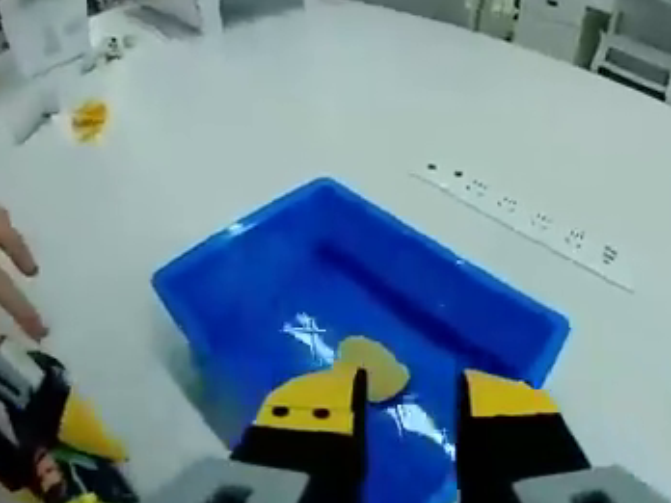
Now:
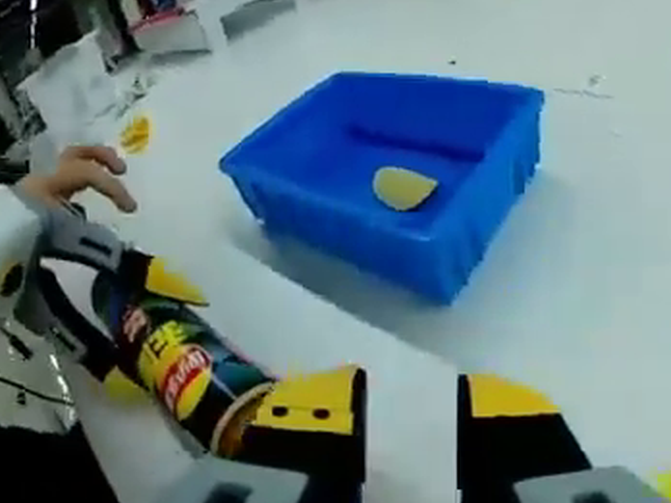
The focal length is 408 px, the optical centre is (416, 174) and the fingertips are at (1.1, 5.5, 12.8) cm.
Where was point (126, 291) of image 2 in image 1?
[36, 435]
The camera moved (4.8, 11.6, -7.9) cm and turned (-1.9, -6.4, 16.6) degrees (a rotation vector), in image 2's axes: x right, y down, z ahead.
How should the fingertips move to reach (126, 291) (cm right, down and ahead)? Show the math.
Match in image 1: (36, 435)
Lens distortion: too large to triangulate
Depth ≈ 22.6 cm
Right of the camera ≈ -20.5 cm
Down from the camera ≈ 8.3 cm
From the fingertips = (right, down, depth) - fingertips = (-20.5, 8.3, 22.6) - (1.1, 5.5, 12.8) = (-21.6, 2.8, 9.8) cm
If I closed now, would that point be between the fingertips? no
